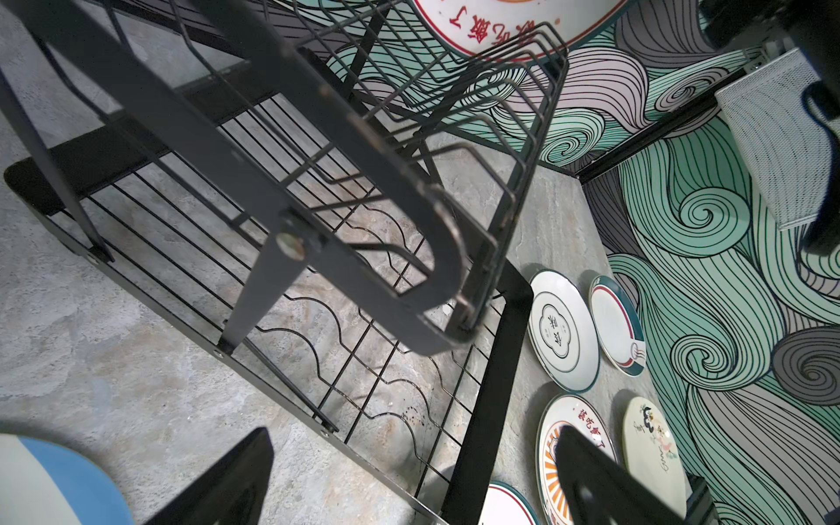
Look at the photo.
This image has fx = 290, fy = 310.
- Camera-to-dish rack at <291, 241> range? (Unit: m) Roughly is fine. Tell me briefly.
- Estimated at 0.07 m.
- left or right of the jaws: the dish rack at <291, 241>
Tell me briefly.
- Going by the photo, left.
